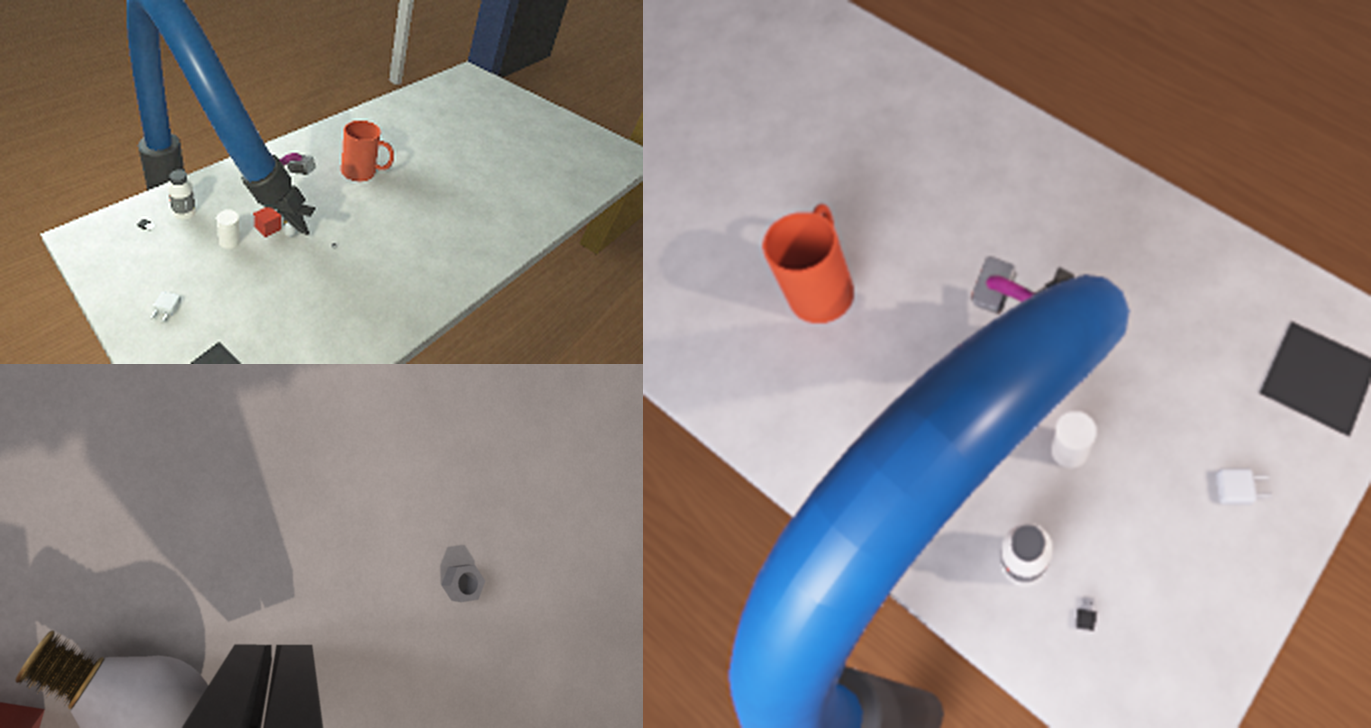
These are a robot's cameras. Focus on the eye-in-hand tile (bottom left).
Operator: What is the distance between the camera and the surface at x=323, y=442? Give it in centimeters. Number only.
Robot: 13.7
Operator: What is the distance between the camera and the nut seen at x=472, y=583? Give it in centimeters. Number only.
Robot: 14.7
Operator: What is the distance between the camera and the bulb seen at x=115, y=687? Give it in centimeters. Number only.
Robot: 10.2
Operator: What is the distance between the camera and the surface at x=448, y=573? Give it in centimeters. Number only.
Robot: 14.5
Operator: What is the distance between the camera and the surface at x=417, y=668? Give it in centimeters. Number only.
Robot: 14.4
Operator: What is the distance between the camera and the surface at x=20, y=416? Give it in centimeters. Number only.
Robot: 11.6
